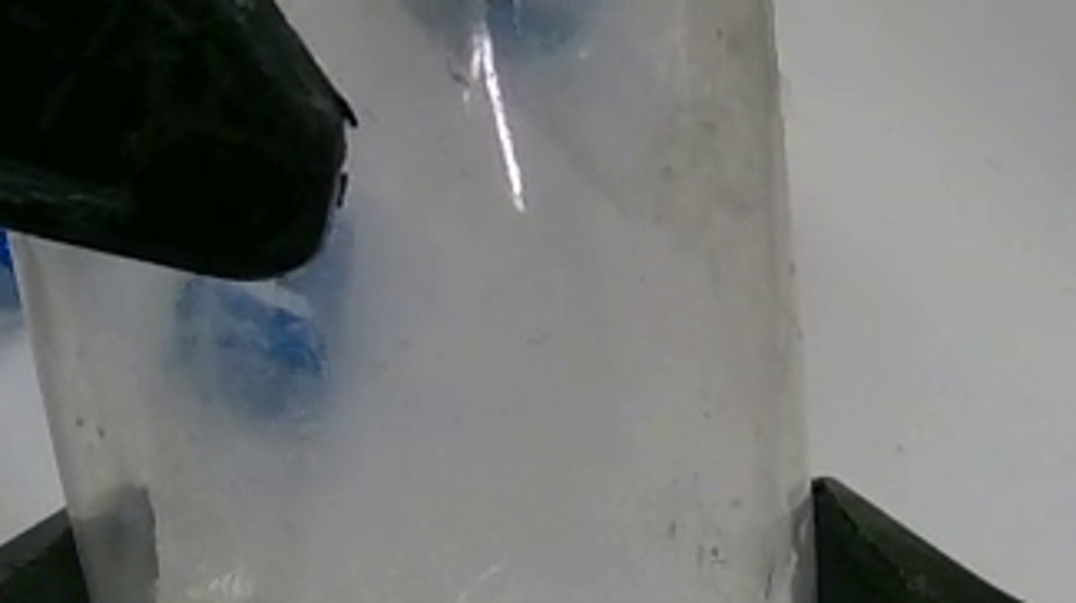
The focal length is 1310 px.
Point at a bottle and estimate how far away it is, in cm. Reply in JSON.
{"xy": [441, 508], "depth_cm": 10.1}
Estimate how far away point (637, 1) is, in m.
0.10
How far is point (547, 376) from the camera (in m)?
0.10
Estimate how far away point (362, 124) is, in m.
0.09
